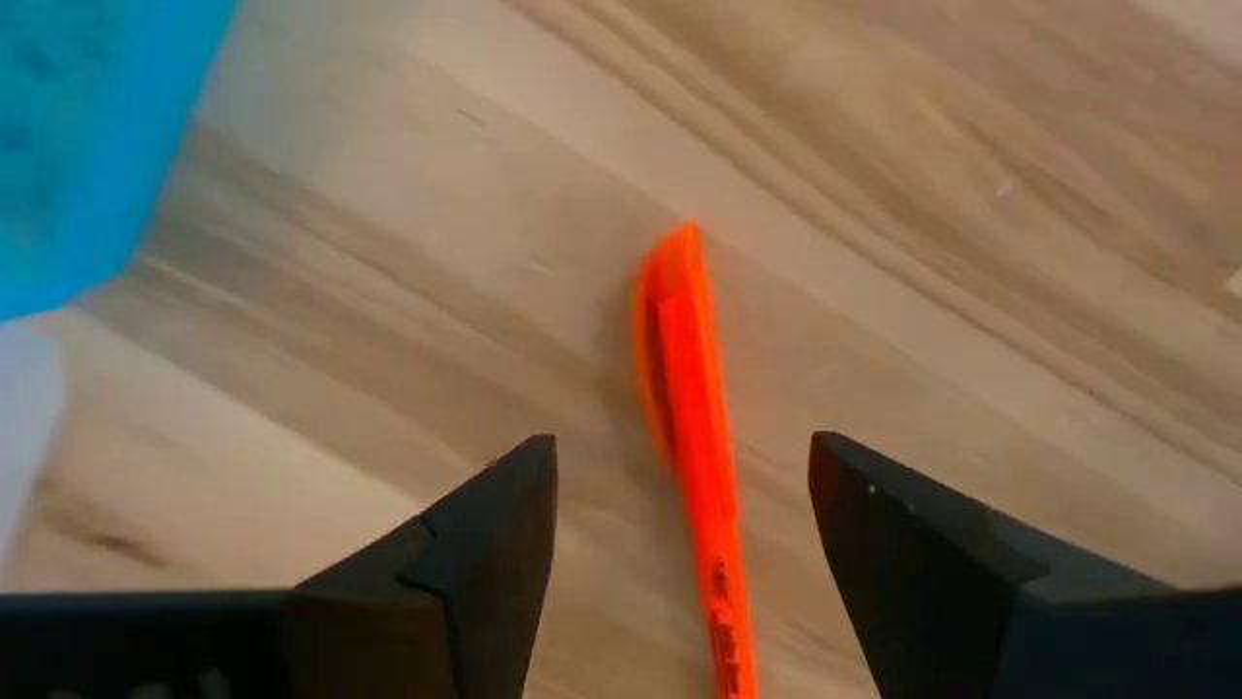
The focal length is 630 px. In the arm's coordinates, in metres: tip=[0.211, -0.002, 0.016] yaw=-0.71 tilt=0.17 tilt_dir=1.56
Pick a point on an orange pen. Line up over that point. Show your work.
Orange pen: at (674, 323)
Spot straight below the gripper: (697, 414)
Gap right in the picture ≈ -0.005 m
Gap up in the picture ≈ 0.020 m
Picture right, in the arm's axes = (cos(yaw), sin(yaw)) = (cos(-0.71), sin(-0.71)) = (0.758, -0.652)
Picture up, in the arm's axes = (-sin(yaw), cos(yaw)) = (0.652, 0.758)
Move = gap right * picture right + gap up * picture up = -0.005 * (0.758, -0.652) + 0.020 * (0.652, 0.758) = (0.009, 0.018) m
Target = tip + move = (0.211, -0.002) + (0.009, 0.018) = (0.220, 0.016) m
Distance to move = sqrt(0.009^2 + 0.018^2) = 0.02012 m
Lined up before the move (within 0.02 m)? 0.02012 >= 0.02, so no
